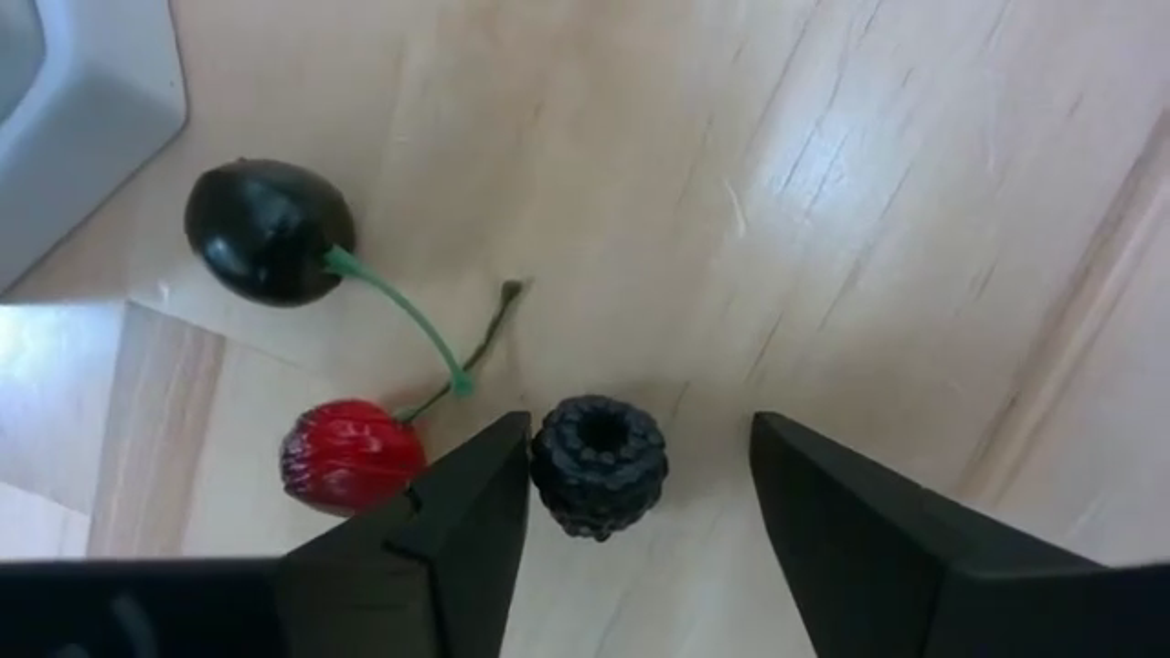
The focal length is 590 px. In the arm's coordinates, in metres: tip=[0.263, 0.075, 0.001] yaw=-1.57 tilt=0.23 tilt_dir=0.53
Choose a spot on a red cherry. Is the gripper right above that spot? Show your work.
Red cherry: at (351, 454)
Where the gripper would land: (645, 438)
Offset right in the image: about -0.053 m
Offset up in the image: about -0.003 m
Image right, in the arm's axes = (cos(yaw), sin(yaw)) = (cos(-1.57), sin(-1.57)) = (0.001, -1.000)
Image up, in the arm's axes = (-sin(yaw), cos(yaw)) = (1.000, 0.001)
Move = offset right * image right + offset up * image up = -0.053 * (0.001, -1.000) + (-0.003) * (1.000, 0.001) = (-0.003, 0.053) m
Target = tip + move = (0.263, 0.075) + (-0.003, 0.053) = (0.260, 0.128) m
Length of the move = sqrt((-0.003)^2 + 0.053^2) = 0.053 m
Lined up (within 0.02 m)? 0.053 >= 0.02, so no
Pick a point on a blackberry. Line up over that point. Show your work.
Blackberry: at (602, 465)
Where the gripper would land: (645, 438)
Offset right in the image: about -0.007 m
Offset up in the image: about -0.004 m
Image right, in the arm's axes = (cos(yaw), sin(yaw)) = (cos(-1.57), sin(-1.57)) = (0.001, -1.000)
Image up, in the arm's axes = (-sin(yaw), cos(yaw)) = (1.000, 0.001)
Move = offset right * image right + offset up * image up = -0.007 * (0.001, -1.000) + (-0.004) * (1.000, 0.001) = (-0.004, 0.007) m
Target = tip + move = (0.263, 0.075) + (-0.004, 0.007) = (0.259, 0.082) m
Length of the move = sqrt((-0.004)^2 + 0.007^2) = 0.008 m
Lined up before the move (within 0.02 m)? 0.008 < 0.02, so yes
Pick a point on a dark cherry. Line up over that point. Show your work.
Dark cherry: at (267, 233)
Where the gripper would land: (645, 438)
Offset right in the image: about -0.062 m
Offset up in the image: about 0.038 m
Image right, in the arm's axes = (cos(yaw), sin(yaw)) = (cos(-1.57), sin(-1.57)) = (0.001, -1.000)
Image up, in the arm's axes = (-sin(yaw), cos(yaw)) = (1.000, 0.001)
Move = offset right * image right + offset up * image up = -0.062 * (0.001, -1.000) + 0.038 * (1.000, 0.001) = (0.038, 0.062) m
Target = tip + move = (0.263, 0.075) + (0.038, 0.062) = (0.301, 0.137) m
Length of the move = sqrt(0.038^2 + 0.062^2) = 0.073 m
Lined up before the move (within 0.02 m)? 0.073 >= 0.02, so no
